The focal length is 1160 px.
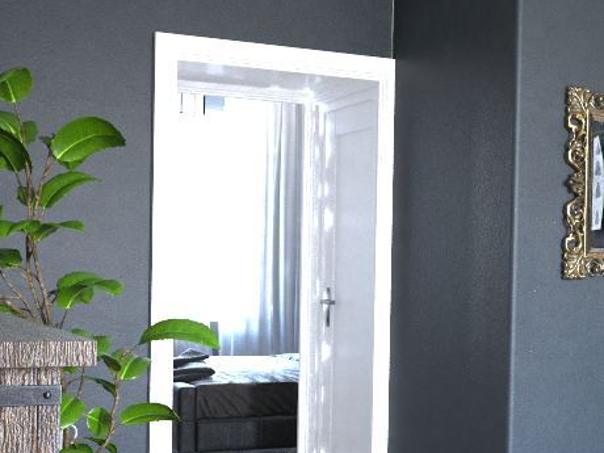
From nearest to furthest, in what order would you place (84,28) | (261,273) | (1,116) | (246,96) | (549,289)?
1. (1,116)
2. (549,289)
3. (84,28)
4. (246,96)
5. (261,273)

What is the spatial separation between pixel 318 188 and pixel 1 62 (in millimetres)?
2005

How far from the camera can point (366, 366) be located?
582 cm

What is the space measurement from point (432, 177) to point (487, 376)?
38.7 inches

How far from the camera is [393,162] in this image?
5.54 m

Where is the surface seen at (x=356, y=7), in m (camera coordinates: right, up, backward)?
(0.26, 1.03, -5.54)

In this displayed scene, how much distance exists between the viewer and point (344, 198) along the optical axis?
20.2ft

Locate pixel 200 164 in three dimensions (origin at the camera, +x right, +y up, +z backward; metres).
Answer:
(-0.84, 0.51, -9.98)

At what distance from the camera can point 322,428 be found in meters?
6.31

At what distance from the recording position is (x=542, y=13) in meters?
4.58

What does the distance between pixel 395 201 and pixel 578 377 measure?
1.34 m

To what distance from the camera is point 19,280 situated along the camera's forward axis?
4.95 metres

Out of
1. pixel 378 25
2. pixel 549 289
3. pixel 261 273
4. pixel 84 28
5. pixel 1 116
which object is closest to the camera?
pixel 1 116

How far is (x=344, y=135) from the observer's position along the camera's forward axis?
6173 mm

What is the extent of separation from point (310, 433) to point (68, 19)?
258 cm

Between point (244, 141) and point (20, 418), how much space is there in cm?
840

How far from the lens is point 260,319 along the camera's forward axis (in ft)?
33.2

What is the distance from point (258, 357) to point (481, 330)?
4024 mm

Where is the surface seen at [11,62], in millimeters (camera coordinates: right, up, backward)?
(-1172, 662, -4969)

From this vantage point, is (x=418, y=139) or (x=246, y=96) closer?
(x=418, y=139)

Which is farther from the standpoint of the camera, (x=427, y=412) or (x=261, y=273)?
(x=261, y=273)

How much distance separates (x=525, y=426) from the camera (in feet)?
14.8

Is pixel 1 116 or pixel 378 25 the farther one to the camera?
pixel 378 25
